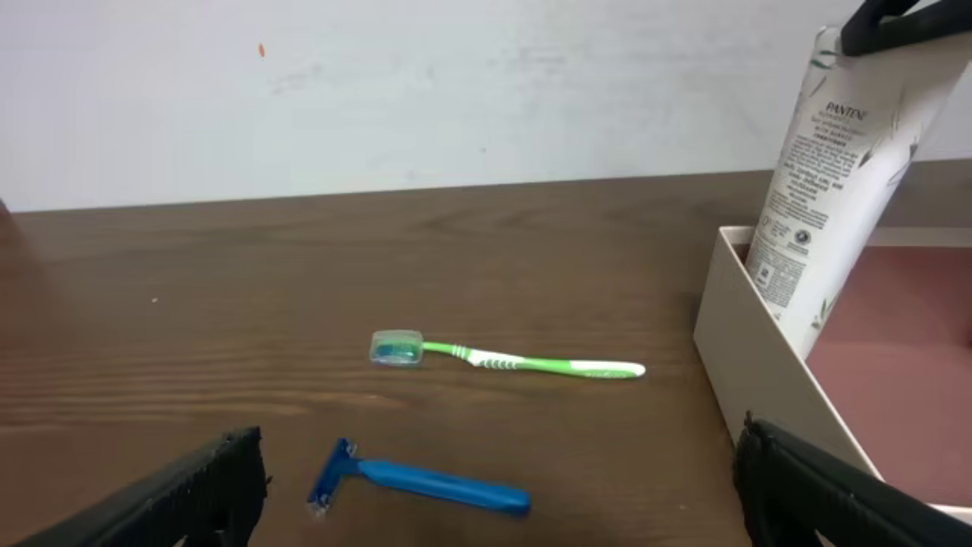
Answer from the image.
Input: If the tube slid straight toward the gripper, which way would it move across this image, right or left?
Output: left
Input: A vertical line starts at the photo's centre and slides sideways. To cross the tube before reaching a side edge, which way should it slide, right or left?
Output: right
